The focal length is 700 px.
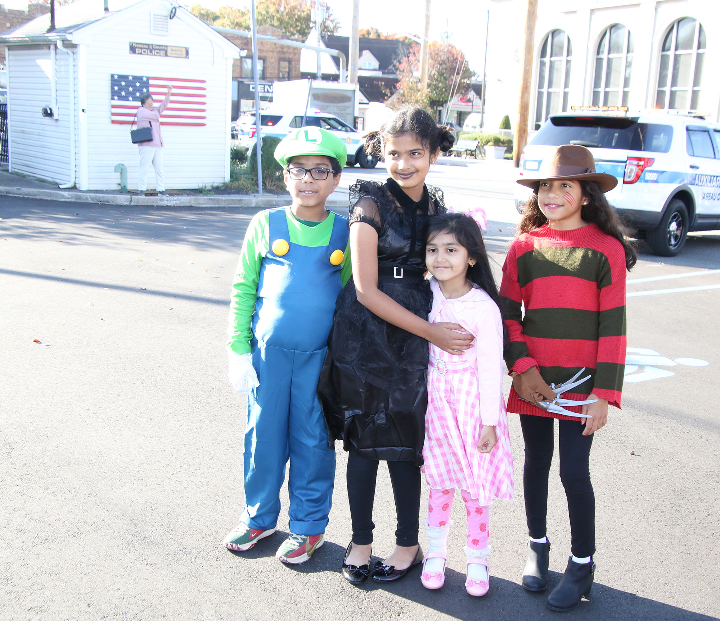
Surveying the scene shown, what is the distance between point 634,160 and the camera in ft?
30.9

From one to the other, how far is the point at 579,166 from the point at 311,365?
1286 mm

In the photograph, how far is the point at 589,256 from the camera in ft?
8.55

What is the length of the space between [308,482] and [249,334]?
2.16 feet

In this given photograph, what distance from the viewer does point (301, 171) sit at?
2.78m

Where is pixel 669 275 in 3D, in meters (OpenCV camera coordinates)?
(3.96, -0.45, 8.96)

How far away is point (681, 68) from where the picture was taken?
23.4 metres

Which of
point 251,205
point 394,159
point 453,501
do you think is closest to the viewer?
point 394,159

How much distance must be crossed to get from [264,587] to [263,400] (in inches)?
28.3

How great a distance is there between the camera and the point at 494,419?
2.59 meters

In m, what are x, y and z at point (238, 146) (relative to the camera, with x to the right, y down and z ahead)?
(-3.69, -4.98, 21.23)

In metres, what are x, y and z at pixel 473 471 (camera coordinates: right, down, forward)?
(0.43, 0.61, 2.64)

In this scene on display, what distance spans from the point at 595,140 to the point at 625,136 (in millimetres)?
388

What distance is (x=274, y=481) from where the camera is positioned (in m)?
2.90

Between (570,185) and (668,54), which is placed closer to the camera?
(570,185)

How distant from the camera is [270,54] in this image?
2275 inches

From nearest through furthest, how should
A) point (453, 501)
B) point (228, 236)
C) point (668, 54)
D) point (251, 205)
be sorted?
point (453, 501) < point (228, 236) < point (251, 205) < point (668, 54)

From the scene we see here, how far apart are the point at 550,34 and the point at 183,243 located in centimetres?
2255

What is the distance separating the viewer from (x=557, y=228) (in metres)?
2.75

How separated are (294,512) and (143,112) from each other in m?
11.5

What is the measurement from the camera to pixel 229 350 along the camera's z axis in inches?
114

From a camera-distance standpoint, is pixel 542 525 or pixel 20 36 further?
pixel 20 36

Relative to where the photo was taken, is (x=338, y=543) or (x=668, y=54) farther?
(x=668, y=54)
